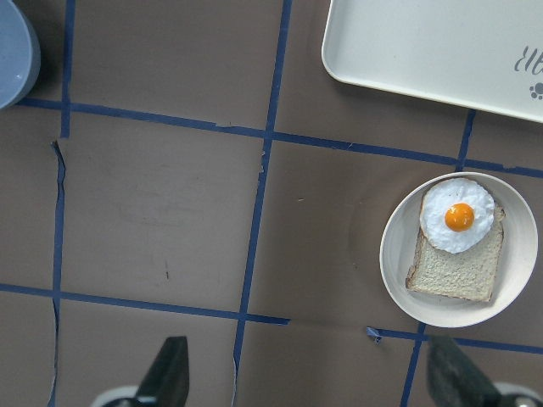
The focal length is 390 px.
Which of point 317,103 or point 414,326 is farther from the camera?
point 414,326

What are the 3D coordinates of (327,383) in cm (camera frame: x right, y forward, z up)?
(7.3, 54.1, -25.0)

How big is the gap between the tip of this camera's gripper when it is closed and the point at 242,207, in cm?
33.9

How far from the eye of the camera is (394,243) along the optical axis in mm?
496

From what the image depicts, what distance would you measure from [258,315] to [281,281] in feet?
0.180

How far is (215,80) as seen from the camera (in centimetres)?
46.2

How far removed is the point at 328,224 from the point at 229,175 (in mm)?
139

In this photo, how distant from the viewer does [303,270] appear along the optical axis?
1.670ft

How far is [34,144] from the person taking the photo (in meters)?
0.470

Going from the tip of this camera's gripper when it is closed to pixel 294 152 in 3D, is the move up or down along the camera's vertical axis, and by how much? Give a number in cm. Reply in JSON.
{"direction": "up", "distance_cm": 12.0}

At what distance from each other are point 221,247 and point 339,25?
30.2 centimetres

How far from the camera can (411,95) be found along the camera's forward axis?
46.2cm

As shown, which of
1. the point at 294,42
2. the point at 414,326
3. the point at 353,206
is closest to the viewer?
the point at 294,42

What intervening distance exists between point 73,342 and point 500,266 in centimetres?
56.9

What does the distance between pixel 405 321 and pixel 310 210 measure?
0.660 ft

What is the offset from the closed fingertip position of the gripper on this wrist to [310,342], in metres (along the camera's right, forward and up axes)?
(0.035, 0.368, -0.129)

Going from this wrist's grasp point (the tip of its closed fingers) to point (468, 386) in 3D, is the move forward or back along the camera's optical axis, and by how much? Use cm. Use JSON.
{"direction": "back", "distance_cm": 4.6}

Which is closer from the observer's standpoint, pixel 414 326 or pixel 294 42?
pixel 294 42

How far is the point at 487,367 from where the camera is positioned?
0.544 m

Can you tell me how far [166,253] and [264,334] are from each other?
0.553 ft

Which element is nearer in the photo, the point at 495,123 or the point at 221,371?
the point at 495,123

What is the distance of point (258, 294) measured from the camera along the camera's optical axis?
0.514 m

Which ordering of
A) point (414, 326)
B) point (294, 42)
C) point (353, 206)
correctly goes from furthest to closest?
point (414, 326), point (353, 206), point (294, 42)

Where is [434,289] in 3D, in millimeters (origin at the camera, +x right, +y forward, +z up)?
(202, 498, -110)

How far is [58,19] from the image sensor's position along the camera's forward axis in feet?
1.459

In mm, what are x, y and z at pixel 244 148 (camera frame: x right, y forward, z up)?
(-37, 478, 66)

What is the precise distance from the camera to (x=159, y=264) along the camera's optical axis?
1.649 ft
